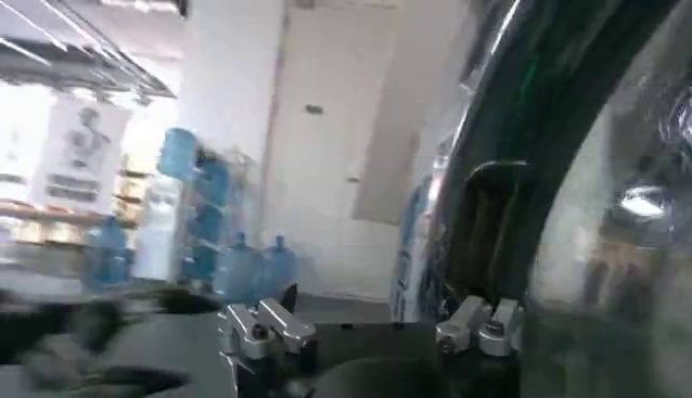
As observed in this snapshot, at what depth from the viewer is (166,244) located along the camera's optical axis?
2.923 m

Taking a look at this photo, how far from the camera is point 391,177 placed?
132.5cm

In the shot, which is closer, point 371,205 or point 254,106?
point 371,205

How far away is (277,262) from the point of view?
2.652m

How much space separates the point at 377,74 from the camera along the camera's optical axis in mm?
2889

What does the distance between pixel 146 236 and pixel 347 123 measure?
1.916 meters

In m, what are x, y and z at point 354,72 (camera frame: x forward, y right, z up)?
(2.897, 0.067, 1.033)

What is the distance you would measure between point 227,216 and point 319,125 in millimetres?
1061

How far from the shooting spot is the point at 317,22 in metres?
2.923

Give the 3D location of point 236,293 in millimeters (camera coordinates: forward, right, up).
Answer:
(2583, -798, -691)

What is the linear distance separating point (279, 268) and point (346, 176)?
2.942ft

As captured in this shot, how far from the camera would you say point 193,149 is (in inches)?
116.25

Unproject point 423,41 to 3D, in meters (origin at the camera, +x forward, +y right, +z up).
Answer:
(1.214, 0.266, 0.538)

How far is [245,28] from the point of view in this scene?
116.05 inches

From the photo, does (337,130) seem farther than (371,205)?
Yes

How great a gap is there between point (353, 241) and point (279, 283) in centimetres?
66.8

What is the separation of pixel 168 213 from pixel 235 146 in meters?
0.787

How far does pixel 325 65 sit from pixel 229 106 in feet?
2.839

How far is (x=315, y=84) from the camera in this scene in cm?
290.6

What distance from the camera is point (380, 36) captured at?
9.522 ft
